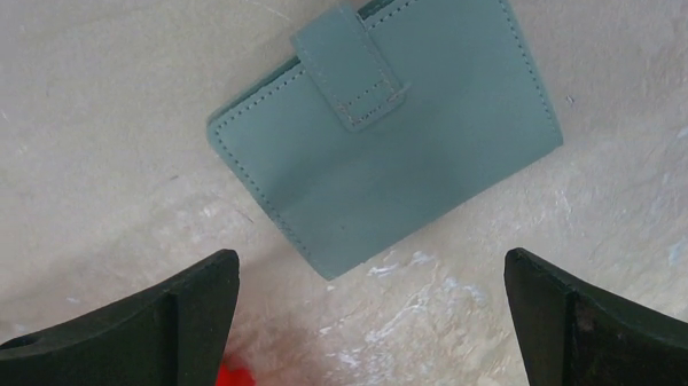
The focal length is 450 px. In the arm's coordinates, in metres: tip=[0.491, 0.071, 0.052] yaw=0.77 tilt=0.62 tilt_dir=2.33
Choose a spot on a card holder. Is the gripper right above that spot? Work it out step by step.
Card holder: at (408, 102)
Where the gripper would land: (371, 237)
Gap right in the picture ≈ 0.013 m
Gap up in the picture ≈ 0.050 m
Picture right, in the arm's axes = (cos(yaw), sin(yaw)) = (cos(0.77), sin(0.77)) = (0.718, 0.696)
Picture up, in the arm's axes = (-sin(yaw), cos(yaw)) = (-0.696, 0.718)
Move = gap right · picture right + gap up · picture up = 0.013 · (0.718, 0.696) + 0.050 · (-0.696, 0.718) = (-0.025, 0.045) m
Target = tip + move = (0.491, 0.071) + (-0.025, 0.045) = (0.466, 0.116) m
Length of the move = √((-0.025)² + 0.045²) = 0.051 m
Lined up (within 0.02 m)? 0.051 ≥ 0.02, so no
